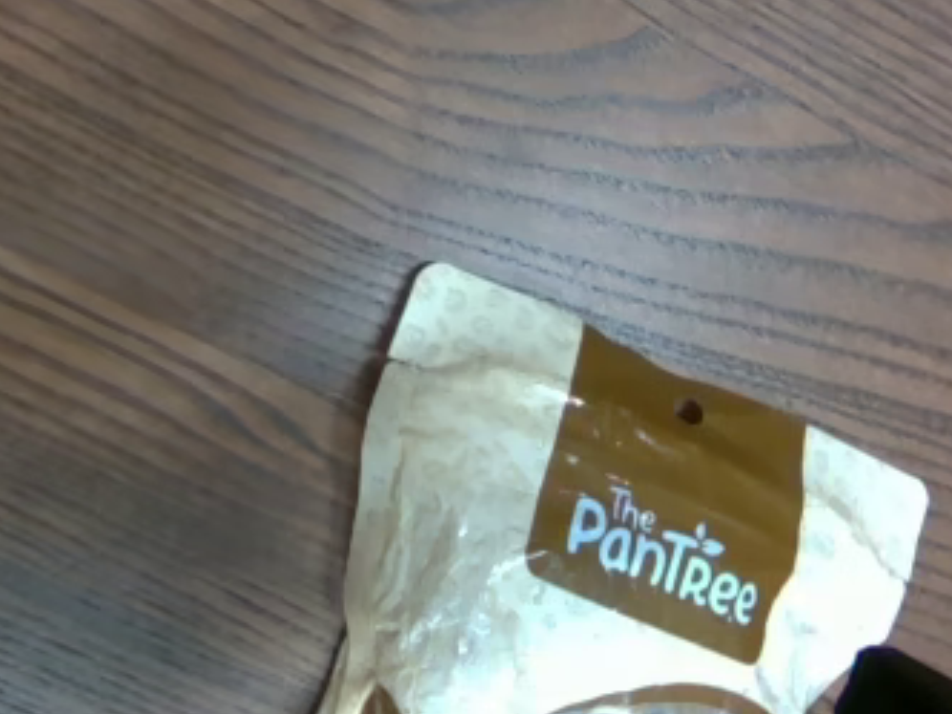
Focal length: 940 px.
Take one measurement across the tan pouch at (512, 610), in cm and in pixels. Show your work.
Real size ≈ 12.6 cm
Opposite edges: (347, 567), (821, 691)
Size in the image = sqrt((821 - 347)^2 + (691 - 567)^2) = 490 px
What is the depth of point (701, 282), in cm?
24.3
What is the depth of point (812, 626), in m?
0.233
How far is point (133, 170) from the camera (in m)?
0.227
